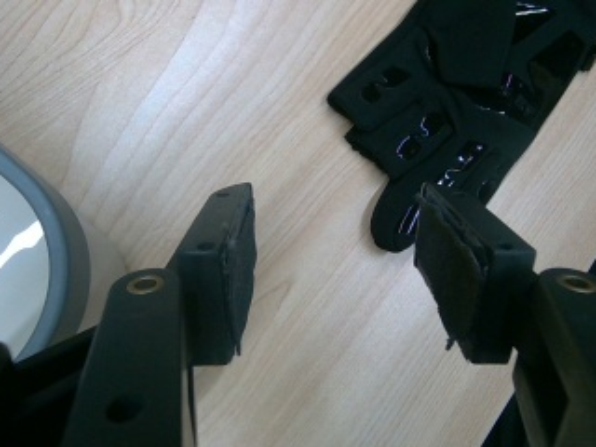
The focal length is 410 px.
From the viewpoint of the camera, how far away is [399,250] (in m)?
0.19

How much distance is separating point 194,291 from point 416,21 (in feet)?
0.67

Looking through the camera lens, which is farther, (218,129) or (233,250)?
(218,129)

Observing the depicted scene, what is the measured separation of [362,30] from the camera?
0.22 metres

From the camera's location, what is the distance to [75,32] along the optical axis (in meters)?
0.20

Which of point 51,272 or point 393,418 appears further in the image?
point 393,418

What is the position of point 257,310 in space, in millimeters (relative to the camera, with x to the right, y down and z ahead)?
(-19, 41, 193)

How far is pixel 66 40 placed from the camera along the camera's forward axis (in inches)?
7.94

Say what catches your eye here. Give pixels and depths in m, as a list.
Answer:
- grey plastic bin (56, 243): 0.102 m

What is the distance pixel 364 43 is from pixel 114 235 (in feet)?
0.54

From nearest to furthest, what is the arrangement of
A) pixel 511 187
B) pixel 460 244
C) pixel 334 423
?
pixel 460 244 → pixel 334 423 → pixel 511 187

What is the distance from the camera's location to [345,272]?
20.1 centimetres

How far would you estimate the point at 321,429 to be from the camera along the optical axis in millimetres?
188

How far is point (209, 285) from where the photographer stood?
81 millimetres

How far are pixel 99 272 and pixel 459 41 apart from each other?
20.7 centimetres

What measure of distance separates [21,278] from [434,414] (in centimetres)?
20.2

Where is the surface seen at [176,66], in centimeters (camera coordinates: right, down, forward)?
(-6.2, -8.0, 20.6)

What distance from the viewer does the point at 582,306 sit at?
0.07 meters
